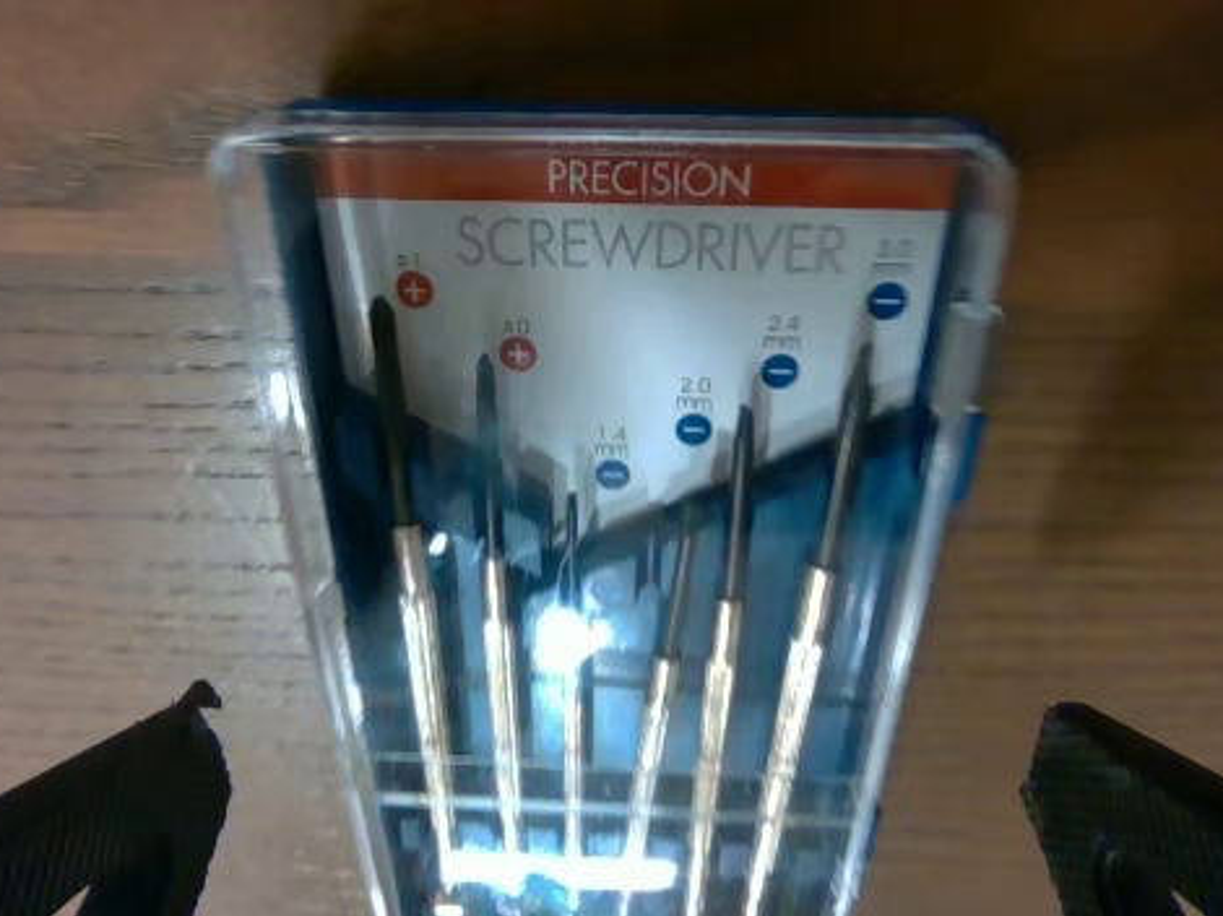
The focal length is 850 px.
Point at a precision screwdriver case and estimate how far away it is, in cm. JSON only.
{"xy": [623, 323], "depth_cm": 9.2}
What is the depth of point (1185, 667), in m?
0.115
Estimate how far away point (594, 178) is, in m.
0.085
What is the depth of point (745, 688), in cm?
11.3
